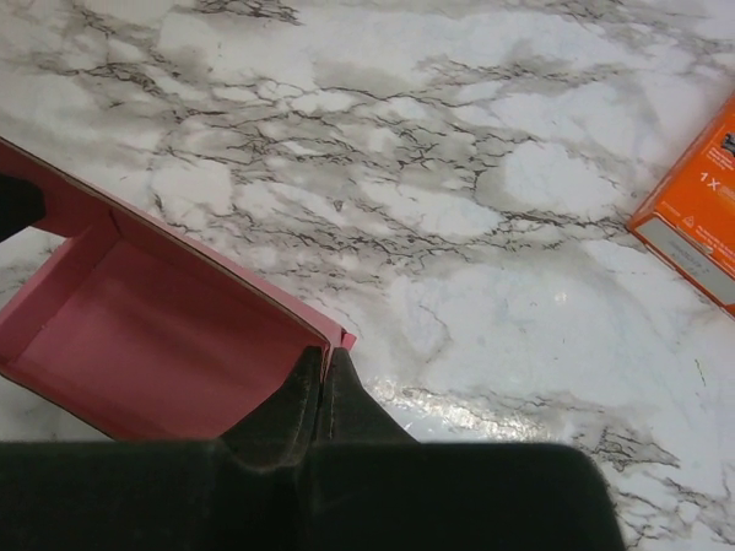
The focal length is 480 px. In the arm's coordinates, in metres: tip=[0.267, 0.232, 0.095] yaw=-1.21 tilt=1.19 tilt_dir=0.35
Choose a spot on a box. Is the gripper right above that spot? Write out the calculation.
Box: pixel (684, 221)
Spot straight below the gripper: (325, 392)
Gap right in the picture ≈ 0.176 m
Gap up in the picture ≈ 0.080 m
Picture right, in the arm's axes = (cos(yaw), sin(yaw)) = (cos(-1.21), sin(-1.21)) = (0.353, -0.936)
Picture up, in the arm's axes = (-sin(yaw), cos(yaw)) = (0.936, 0.353)
Move = gap right × picture right + gap up × picture up = 0.176 × (0.353, -0.936) + 0.080 × (0.936, 0.353) = (0.137, -0.136) m
Target = tip + move = (0.267, 0.232) + (0.137, -0.136) = (0.404, 0.096) m
Length of the move = √(0.137² + (-0.136)²) = 0.193 m
Lined up (within 0.02 m)? 0.193 ≥ 0.02, so no
